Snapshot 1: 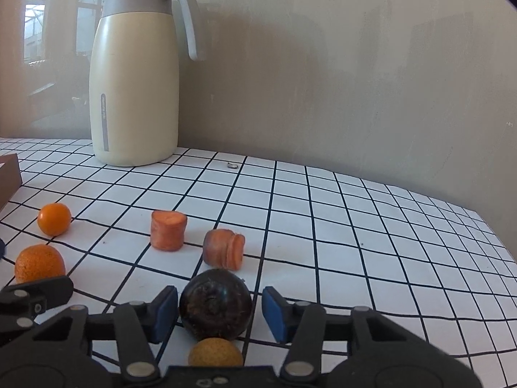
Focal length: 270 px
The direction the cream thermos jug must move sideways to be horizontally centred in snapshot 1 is right.
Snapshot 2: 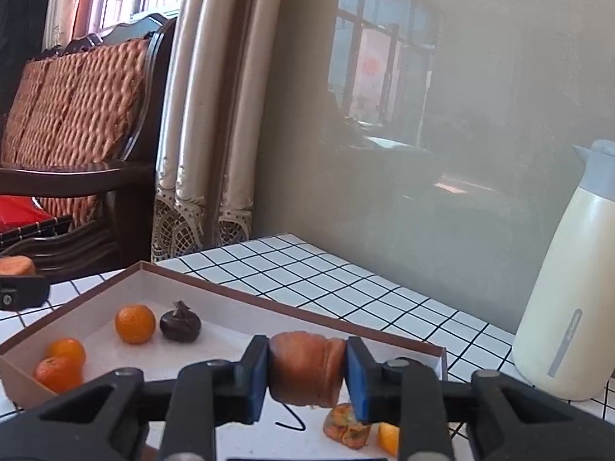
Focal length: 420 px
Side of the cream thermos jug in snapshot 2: right.
